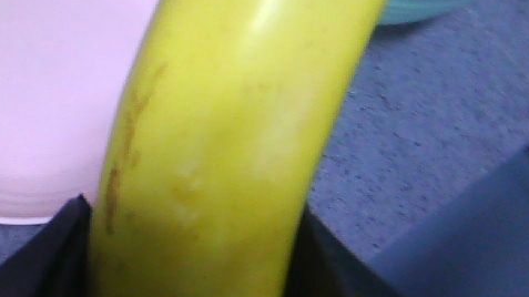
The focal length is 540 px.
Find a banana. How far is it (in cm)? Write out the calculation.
Pixel: (241, 135)
Edge pixels: (120, 102), (317, 165)
Size in the image = √((317 − 120)² + (165 − 102)²) = 207 px
True size ≈ 3.6 cm
Distance from the camera = focal length × true size ÷ size in the image = 540 × 3.6 ÷ 207 = 9.4 cm
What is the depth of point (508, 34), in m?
0.38
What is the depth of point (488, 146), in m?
0.34
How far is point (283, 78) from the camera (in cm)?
8.7
